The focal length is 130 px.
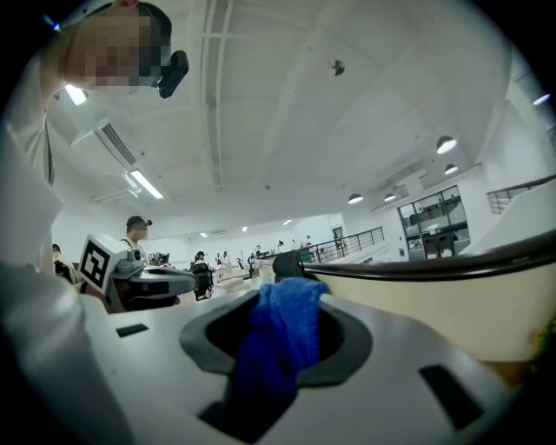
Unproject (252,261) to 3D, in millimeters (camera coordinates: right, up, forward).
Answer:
(-554, -758, 2578)

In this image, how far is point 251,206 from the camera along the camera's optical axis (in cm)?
395.8

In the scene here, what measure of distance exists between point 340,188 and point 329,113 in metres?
3.12

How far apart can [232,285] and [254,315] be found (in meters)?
1.78

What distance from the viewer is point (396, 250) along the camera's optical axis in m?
5.00

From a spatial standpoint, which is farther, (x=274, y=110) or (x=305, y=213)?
(x=305, y=213)

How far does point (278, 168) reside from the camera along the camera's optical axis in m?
3.59

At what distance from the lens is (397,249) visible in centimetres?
498.3

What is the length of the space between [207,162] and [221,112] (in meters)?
1.15

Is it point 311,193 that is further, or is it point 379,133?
point 311,193

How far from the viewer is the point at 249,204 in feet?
12.96

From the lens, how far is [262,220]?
400.8cm

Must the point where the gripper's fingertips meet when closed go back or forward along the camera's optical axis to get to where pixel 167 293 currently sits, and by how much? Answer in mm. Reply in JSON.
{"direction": "forward", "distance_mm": 40}

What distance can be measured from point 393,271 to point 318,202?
4.35m

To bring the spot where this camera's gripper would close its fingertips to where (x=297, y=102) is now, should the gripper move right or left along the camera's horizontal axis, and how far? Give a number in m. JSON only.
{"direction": "right", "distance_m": 0.332}

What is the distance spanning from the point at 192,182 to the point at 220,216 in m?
1.28

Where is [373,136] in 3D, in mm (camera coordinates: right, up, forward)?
(2529, 2337, 2675)

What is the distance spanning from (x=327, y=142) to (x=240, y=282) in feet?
11.73

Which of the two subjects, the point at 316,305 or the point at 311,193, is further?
the point at 311,193

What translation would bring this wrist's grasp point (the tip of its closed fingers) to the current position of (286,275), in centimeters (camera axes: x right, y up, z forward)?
(5.2, -30.0, 74.6)

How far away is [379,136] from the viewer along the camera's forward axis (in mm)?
2638

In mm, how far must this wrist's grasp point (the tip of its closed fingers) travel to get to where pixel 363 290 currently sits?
533

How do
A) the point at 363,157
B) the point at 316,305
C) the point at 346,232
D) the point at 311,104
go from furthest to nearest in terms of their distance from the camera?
1. the point at 346,232
2. the point at 363,157
3. the point at 311,104
4. the point at 316,305

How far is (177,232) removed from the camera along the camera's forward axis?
11.101 feet

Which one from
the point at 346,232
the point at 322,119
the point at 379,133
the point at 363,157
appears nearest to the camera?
the point at 322,119

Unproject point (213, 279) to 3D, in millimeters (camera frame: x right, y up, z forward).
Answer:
(-1555, -1301, 2748)

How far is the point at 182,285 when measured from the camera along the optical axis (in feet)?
0.54
